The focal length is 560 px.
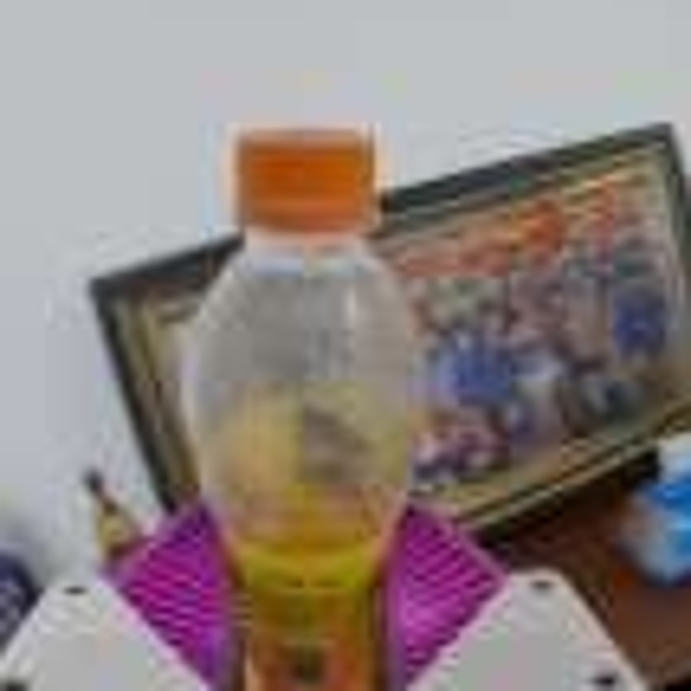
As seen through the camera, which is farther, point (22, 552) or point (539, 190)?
point (22, 552)

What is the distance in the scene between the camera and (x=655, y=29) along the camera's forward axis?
1.798 ft

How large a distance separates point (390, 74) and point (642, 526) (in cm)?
48.2

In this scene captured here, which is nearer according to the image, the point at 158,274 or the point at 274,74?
the point at 158,274

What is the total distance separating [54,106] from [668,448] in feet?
2.051

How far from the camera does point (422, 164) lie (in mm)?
537

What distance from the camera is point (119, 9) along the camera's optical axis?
450 millimetres

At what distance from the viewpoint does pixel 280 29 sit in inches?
19.06

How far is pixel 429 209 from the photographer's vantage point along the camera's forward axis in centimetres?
49.5

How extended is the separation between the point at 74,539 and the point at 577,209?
643 mm

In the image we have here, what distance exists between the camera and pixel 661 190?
1.741 ft

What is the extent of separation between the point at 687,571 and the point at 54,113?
27.94 inches

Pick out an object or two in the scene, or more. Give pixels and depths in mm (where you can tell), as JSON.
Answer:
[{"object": "wooden table", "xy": [649, 610], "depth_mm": 370}, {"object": "clear plastic bottle", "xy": [306, 429]}]

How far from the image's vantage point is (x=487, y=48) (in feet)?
1.713

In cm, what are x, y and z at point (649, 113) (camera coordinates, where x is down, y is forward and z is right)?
(-26.6, 56.8, 37.4)

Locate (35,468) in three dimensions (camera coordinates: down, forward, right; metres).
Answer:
(0.141, 0.532, -0.327)

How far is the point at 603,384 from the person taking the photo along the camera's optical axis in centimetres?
53.9
